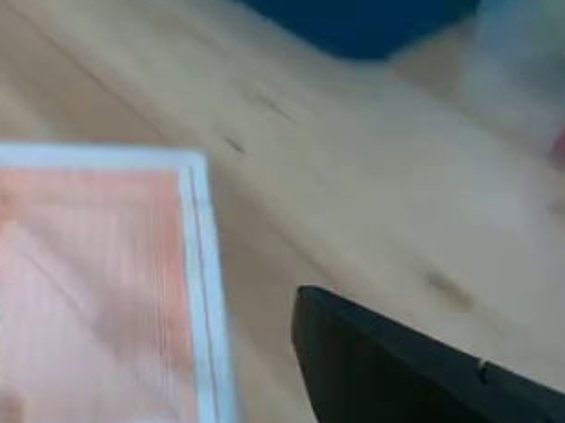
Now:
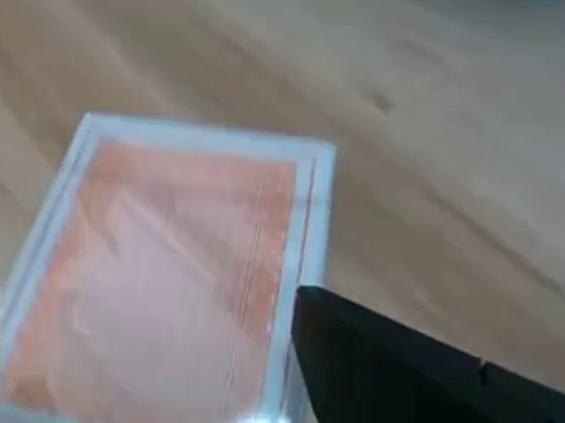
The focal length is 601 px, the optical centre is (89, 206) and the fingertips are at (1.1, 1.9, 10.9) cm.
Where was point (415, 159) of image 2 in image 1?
[264, 197]
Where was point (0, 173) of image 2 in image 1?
out of view
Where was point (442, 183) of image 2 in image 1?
[286, 219]
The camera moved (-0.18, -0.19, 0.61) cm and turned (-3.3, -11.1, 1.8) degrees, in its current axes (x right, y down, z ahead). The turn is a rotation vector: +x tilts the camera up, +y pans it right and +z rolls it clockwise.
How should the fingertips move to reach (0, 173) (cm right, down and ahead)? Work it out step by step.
Same point in image 1: out of view, so can't triangulate
Depth ≈ 18.4 cm
Right of the camera = (x − centre x) × depth / focal length = (0 − 89) × 18.4 / 601 = -2.7 cm
Down from the camera = (y − centre y) × depth / focal length = (173 − 206) × 18.4 / 601 = -1.0 cm
From the fingertips = (right, down, depth) − fingertips = (-2.7, -1.0, 18.4) − (1.1, 1.9, 10.9) = (-3.8, -2.9, 7.5) cm
Between the fingers? no
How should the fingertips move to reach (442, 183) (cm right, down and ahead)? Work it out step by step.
Same point in image 1: (286, 219)
Lens distortion: small, but there's too little parallax to triangulate reliably
Depth ≈ 15.8 cm
Right of the camera = (x − centre x) × depth / focal length = (442 − 89) × 15.8 / 601 = 9.3 cm
Down from the camera = (y − centre y) × depth / focal length = (183 − 206) × 15.8 / 601 = -0.6 cm
From the fingertips = (right, down, depth) − fingertips = (9.3, -0.6, 15.8) − (1.1, 1.9, 10.9) = (8.2, -2.5, 4.9) cm
Between the fingers? no
